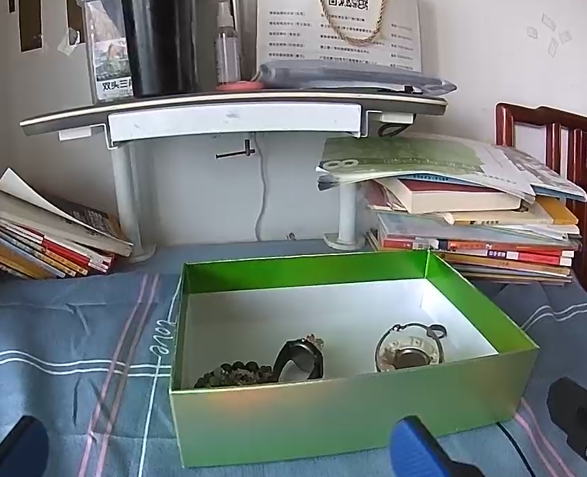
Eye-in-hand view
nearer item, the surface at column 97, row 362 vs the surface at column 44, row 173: the surface at column 97, row 362
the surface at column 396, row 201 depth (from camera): 53cm
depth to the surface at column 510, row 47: 70cm
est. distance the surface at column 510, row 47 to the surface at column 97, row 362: 88cm
